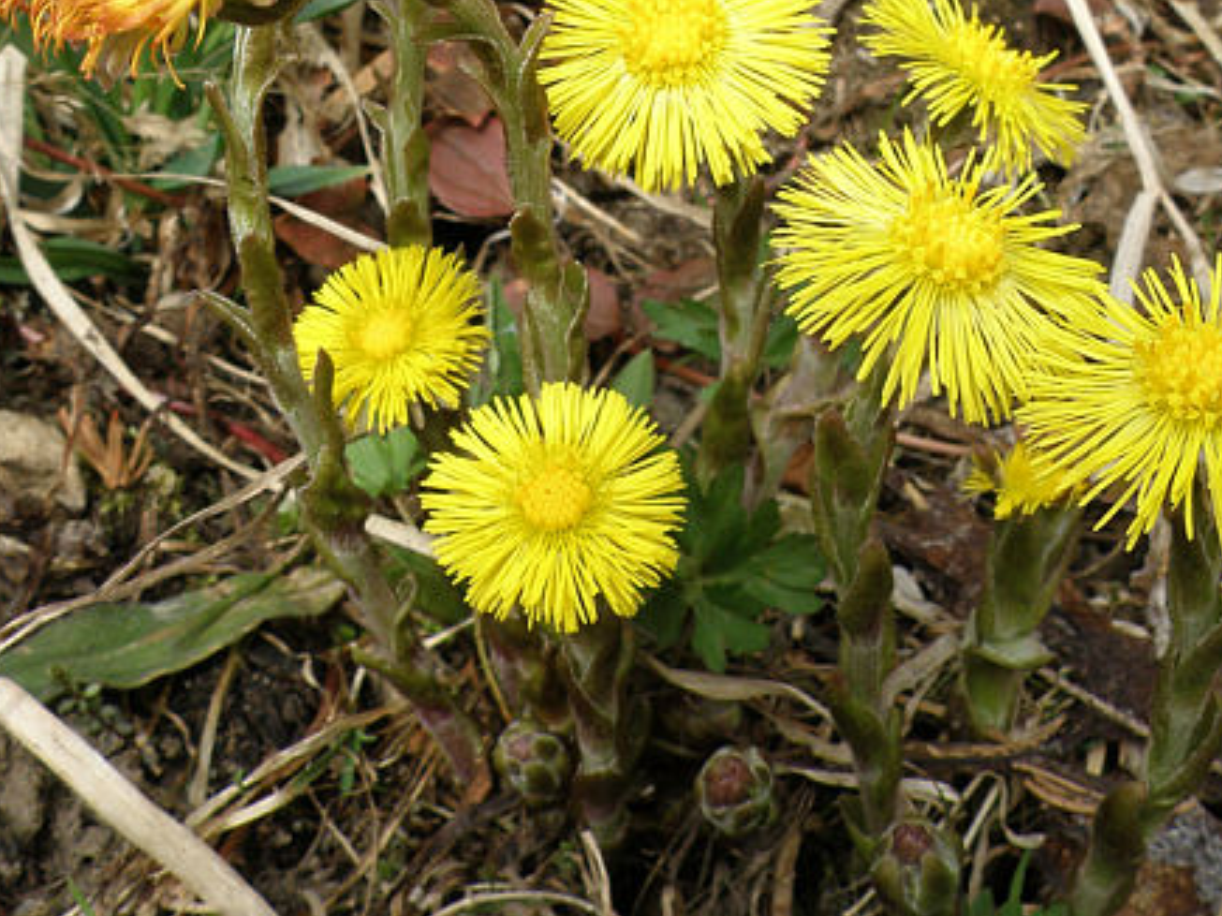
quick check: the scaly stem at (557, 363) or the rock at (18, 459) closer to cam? the scaly stem
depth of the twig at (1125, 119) 0.235 m
